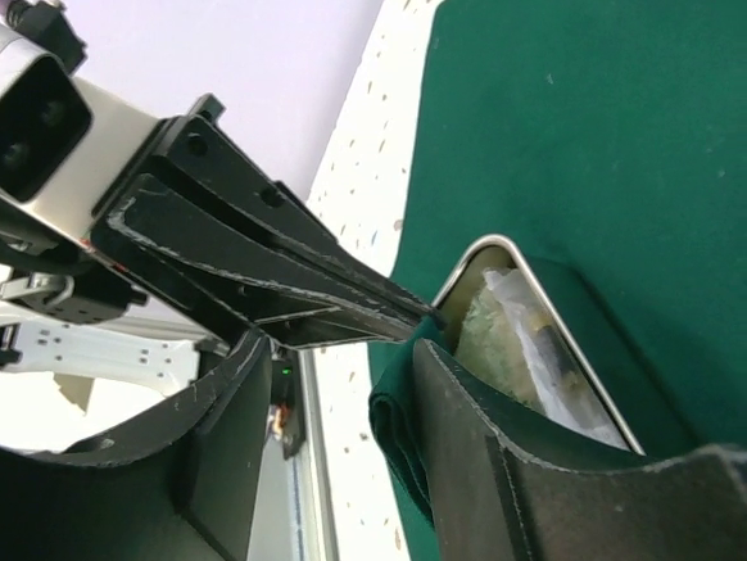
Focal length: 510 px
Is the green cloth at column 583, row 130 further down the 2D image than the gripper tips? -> no
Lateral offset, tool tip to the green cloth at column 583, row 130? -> 12.8 cm right
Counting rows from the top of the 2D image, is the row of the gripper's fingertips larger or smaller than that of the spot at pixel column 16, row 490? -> smaller
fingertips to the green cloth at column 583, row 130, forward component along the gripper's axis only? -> 15.4 cm
